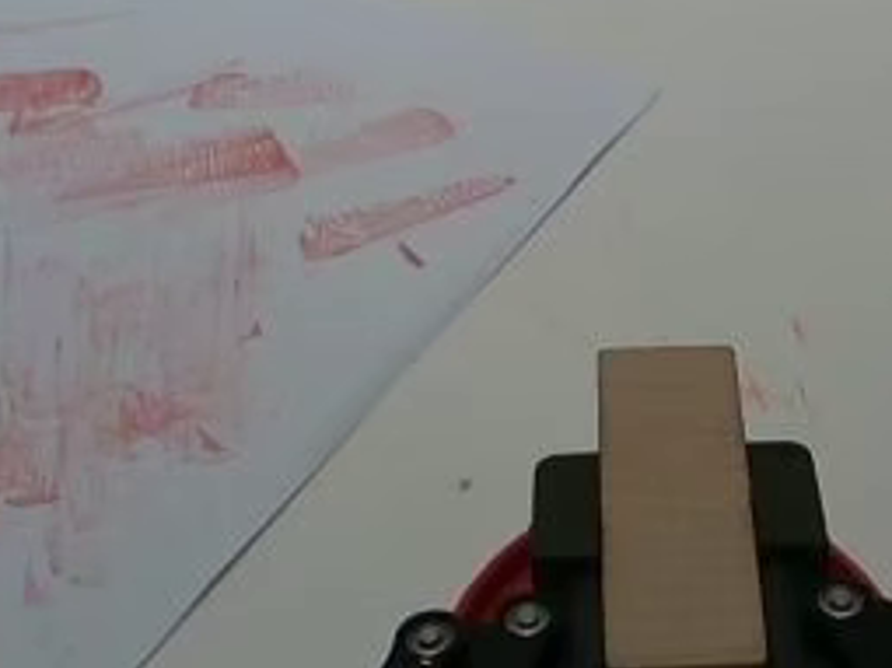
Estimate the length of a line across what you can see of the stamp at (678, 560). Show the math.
Actual size ≈ 1.7 cm
Edges: (602, 564), (756, 557)
Apparent size = √((756 − 602)² + (564 − 557)²) = 154 px
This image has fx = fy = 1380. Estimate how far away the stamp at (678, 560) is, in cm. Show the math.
Depth = focal length × actual size / apparent size = 1380 × 1.7 / 154 = 15.2 cm
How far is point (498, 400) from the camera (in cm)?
22.1
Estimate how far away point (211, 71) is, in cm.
28.0
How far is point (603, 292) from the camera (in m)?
0.239
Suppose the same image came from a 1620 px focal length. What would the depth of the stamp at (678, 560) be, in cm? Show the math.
Depth = focal length × actual size / apparent size = 1620 × 1.7 / 154 = 17.9 cm
